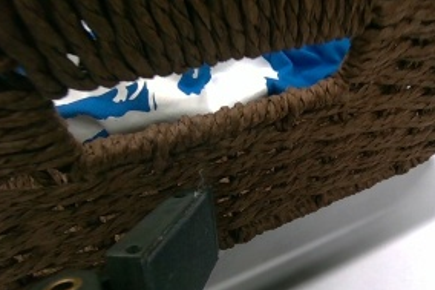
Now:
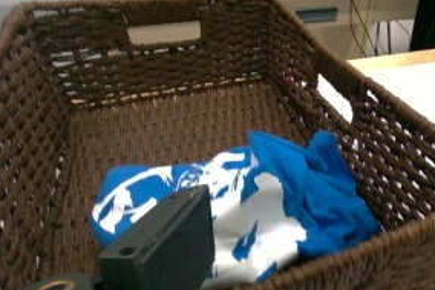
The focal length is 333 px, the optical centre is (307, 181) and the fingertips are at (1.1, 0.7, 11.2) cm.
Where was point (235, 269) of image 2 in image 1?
[183, 104]
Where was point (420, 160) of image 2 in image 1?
out of view
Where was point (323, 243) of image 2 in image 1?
[299, 82]
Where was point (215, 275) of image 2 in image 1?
[155, 108]
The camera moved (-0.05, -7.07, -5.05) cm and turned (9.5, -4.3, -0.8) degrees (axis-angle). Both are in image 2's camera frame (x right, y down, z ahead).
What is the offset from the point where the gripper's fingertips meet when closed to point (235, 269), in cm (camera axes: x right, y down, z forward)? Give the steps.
In image 1: (183, 104)
Lens distortion: small
Without the rotation = (183, 104) rotated by (-9.5, 4.3, 0.8) degrees = (214, 160)
Shift in y = 160 - 269 = -109 px
Pixels from centre = 160 - 181 = -21 px
Depth = (focal length * move down - pixels from centre * move ahead) / shift = (333 * (-7.07) - (-21) * (-5.05)) / (-109) = (-2354.31 - 106.05) / (-109) = -2460.36 / (-109) = 22.6 cm
Right of the camera = (x - centre x) * depth / focal length = (235 - 307) * 22.6 / 333 = -4.9 cm
Down from the camera = (y - centre y) * depth / focal length = (269 - 181) * 22.6 / 333 = 6.0 cm
Offset = (right, down, depth) - fingertips = (-4.9, 6.0, 22.6) - (1.1, 0.7, 11.2) = (-6.0, 5.3, 11.4) cm
Between the fingers? no
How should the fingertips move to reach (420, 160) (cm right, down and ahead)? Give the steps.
In image 1: out of view, so can't triangulate
Depth ~ 22.1 cm
Right of the camera = (x - centre x) * depth / focal length = (420 - 307) * 22.1 / 333 = 7.5 cm
Down from the camera = (y - centre y) * depth / focal length = (160 - 181) * 22.1 / 333 = -1.4 cm
Offset = (right, down, depth) - fingertips = (7.5, -1.4, 22.1) - (1.1, 0.7, 11.2) = (6.4, -2.1, 10.9) cm
Between the fingers? no
